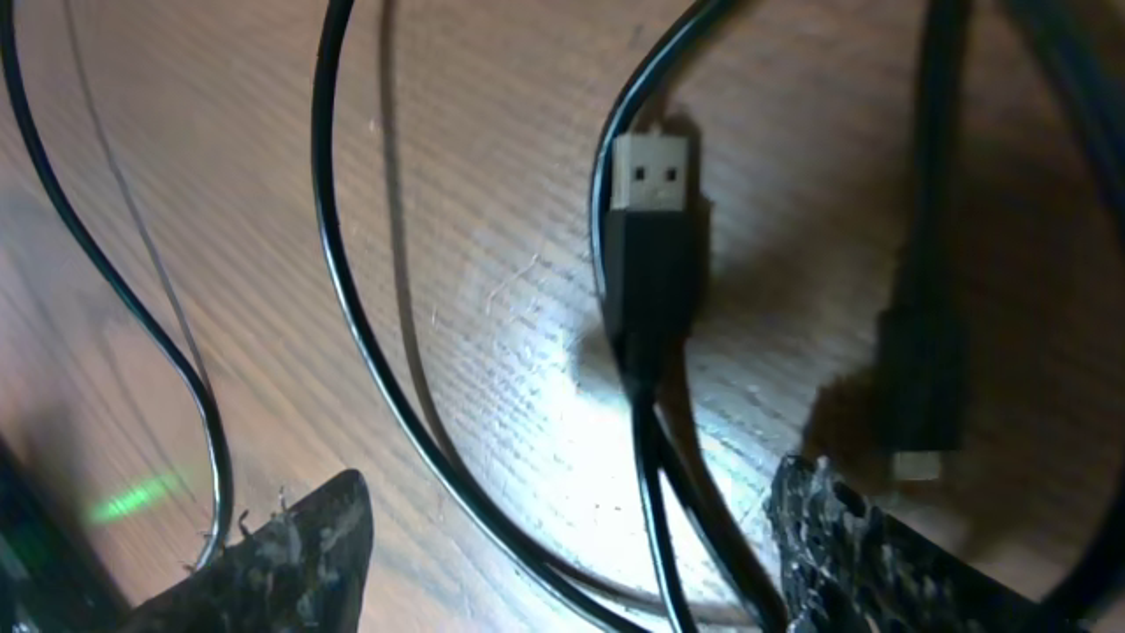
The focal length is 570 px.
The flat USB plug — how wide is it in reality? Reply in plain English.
Approximately 16 mm.
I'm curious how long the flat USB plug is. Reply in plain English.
46 mm.
